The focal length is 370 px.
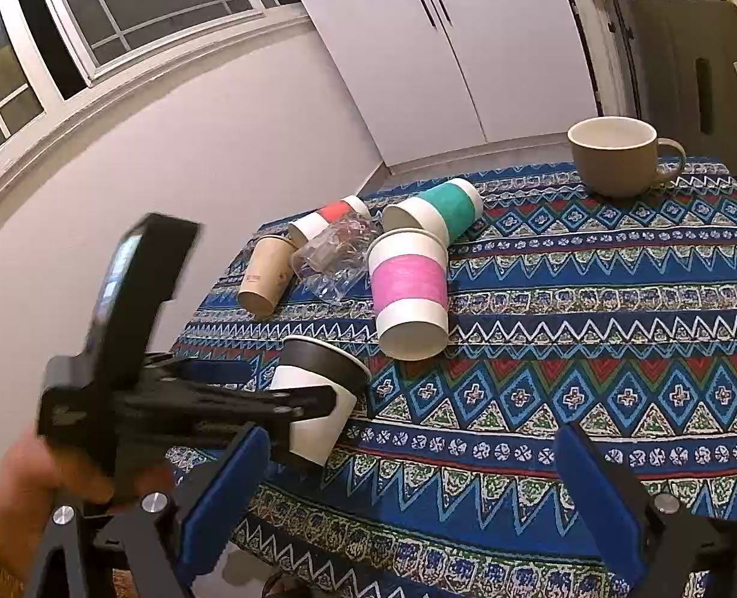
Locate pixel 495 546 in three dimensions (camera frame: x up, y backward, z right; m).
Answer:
(-0.138, -0.163, 0.068)

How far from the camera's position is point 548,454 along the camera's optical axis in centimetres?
18.8

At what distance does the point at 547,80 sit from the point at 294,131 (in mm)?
968

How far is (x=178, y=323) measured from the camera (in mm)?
856

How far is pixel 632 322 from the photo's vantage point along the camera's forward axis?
217 mm

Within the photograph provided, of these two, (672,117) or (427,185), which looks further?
(672,117)

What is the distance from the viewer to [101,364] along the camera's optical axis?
12.0 cm

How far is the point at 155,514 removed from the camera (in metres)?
0.063

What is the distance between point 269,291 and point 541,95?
4.376 feet

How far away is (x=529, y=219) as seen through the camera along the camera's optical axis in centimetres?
35.7

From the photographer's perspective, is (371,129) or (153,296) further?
(371,129)

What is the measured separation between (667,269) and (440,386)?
0.215 m

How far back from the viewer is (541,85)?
1.138 meters

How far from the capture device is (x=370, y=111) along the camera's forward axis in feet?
4.945

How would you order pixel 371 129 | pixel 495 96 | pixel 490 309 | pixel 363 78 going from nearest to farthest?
1. pixel 490 309
2. pixel 495 96
3. pixel 363 78
4. pixel 371 129

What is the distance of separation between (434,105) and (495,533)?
155.6 cm

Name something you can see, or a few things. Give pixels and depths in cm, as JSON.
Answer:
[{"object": "grey mug", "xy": [617, 155], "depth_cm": 27.0}]

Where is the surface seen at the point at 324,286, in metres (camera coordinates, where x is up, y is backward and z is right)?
(0.014, -0.395, -0.047)
